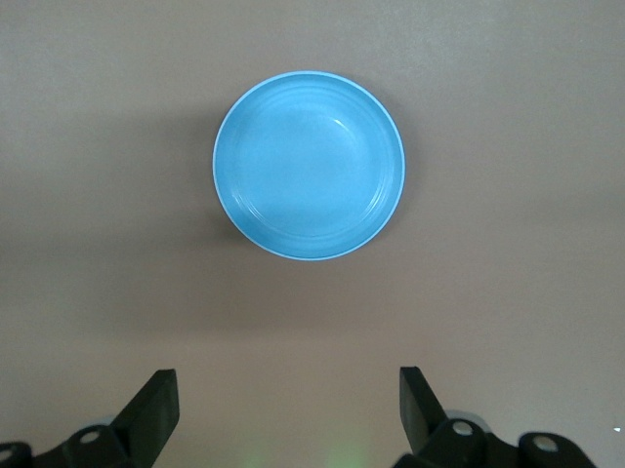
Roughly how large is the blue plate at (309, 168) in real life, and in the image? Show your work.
Real span ~ 19.5 cm
Opposite edges: (213, 165), (403, 165)
Span in pixels = 403 - 213 = 190 px
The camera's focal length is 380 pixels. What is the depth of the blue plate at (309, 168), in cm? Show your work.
Distance from the camera = focal length * real span / span in pixels = 380 * 19.5 / 190 = 39.0 cm
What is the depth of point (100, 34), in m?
0.370
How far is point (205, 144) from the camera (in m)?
0.406
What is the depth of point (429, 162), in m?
0.399
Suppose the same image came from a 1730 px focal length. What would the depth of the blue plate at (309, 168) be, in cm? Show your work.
Distance from the camera = focal length * real span / span in pixels = 1730 * 19.5 / 190 = 177.6 cm
